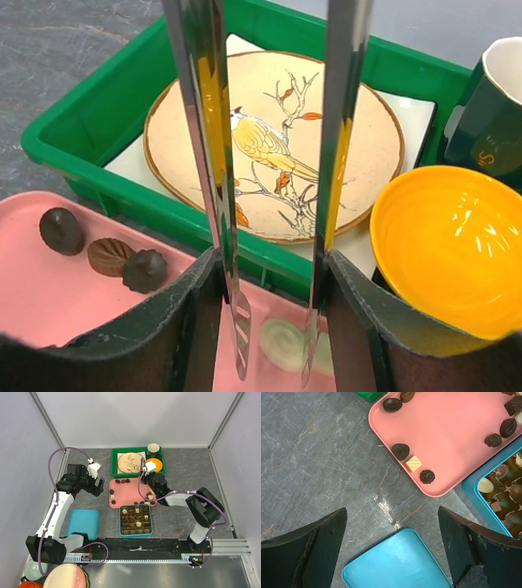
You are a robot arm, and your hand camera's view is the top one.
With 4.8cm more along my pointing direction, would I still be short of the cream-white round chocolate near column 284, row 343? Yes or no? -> No
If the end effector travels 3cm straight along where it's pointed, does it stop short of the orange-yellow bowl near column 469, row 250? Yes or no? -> Yes
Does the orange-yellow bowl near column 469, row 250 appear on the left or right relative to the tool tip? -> Right
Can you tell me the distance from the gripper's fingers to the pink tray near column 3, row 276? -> ~22.6cm
